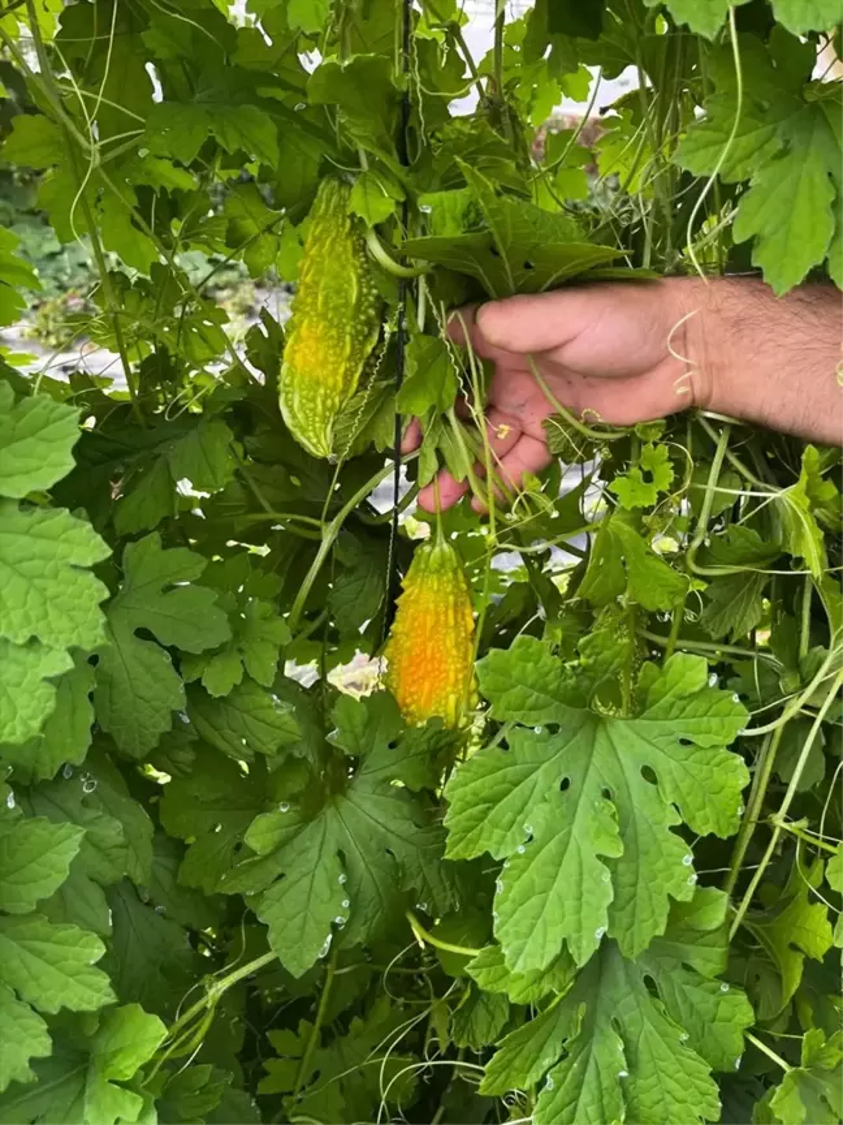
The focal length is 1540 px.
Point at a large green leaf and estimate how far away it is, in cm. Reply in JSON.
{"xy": [592, 802], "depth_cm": 66.5}
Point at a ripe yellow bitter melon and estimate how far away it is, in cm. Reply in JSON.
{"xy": [328, 323], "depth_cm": 73.1}
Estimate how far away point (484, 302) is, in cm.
74.0
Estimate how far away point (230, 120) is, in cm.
72.3
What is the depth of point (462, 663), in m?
0.760
